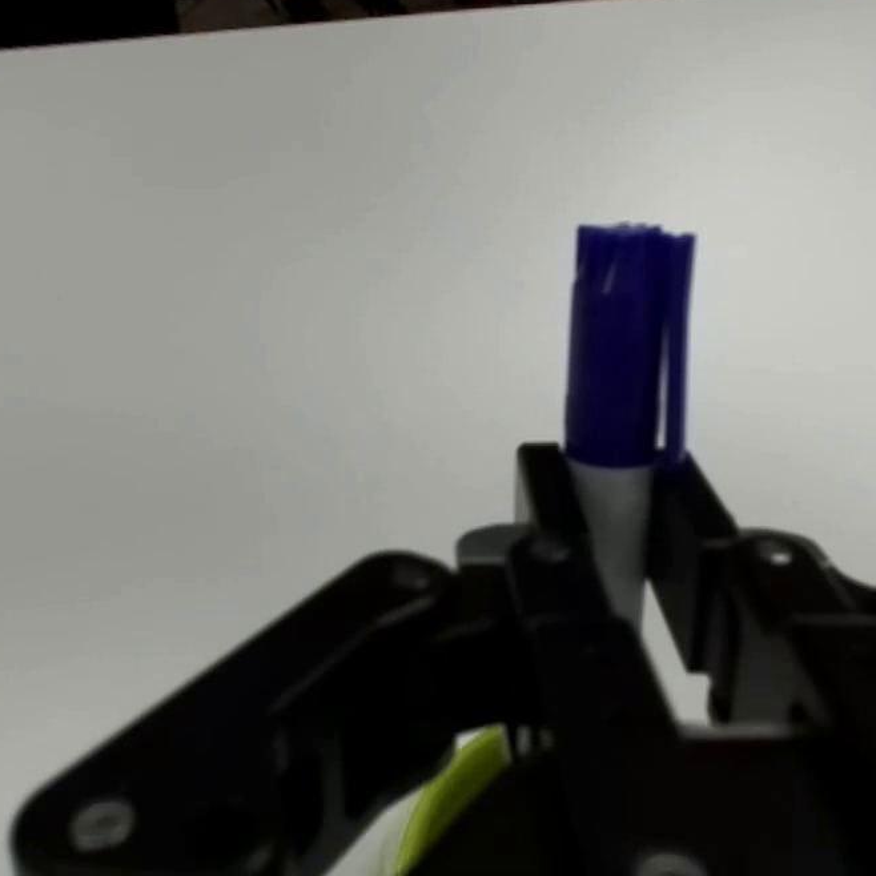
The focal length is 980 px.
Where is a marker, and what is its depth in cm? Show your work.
Pixel: (634, 258)
Endpoints: (565, 421), (683, 426)
Apparent size = √((683 − 565)² + (426 − 421)²) = 118 px
True size ≈ 1.9 cm
Depth = focal length × true size ÷ apparent size = 980 × 1.9 ÷ 118 = 15.8 cm
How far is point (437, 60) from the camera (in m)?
0.445
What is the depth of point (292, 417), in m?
0.365
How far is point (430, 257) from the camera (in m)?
0.401
